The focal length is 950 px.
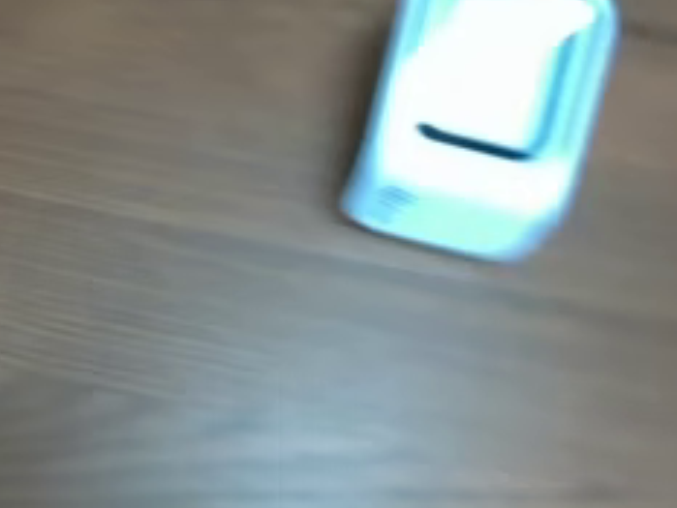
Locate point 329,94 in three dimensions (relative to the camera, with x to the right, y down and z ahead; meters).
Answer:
(-0.007, -0.084, 0.518)

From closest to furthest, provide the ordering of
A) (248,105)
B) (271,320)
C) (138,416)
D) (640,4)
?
(138,416) → (271,320) → (248,105) → (640,4)

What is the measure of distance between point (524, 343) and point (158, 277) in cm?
19.0

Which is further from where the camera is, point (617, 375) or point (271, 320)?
point (617, 375)

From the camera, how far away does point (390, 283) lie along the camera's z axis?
495mm

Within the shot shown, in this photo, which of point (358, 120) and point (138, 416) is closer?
point (138, 416)

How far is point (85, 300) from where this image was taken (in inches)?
18.00

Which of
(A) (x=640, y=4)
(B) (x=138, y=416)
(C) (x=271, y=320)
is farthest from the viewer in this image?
(A) (x=640, y=4)

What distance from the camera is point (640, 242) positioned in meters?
0.53

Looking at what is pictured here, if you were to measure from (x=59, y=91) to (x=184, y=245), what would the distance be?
105 millimetres

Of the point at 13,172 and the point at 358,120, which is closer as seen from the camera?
the point at 13,172

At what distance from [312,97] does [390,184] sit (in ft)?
0.30

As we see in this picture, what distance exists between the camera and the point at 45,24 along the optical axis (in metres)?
0.49

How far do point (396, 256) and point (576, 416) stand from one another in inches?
4.79

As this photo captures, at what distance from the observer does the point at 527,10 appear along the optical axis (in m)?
0.45

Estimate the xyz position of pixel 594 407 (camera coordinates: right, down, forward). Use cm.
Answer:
(12.8, 7.9, 50.1)

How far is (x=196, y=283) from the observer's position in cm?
47.2

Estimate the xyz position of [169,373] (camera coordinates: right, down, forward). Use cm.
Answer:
(-8.3, 5.9, 45.7)

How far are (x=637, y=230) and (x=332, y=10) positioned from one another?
0.662 ft

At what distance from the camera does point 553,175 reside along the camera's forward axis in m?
0.46

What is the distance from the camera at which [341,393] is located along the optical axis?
1.552 ft

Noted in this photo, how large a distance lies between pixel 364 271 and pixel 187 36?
0.516 feet

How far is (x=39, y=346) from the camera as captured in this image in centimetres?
44.5
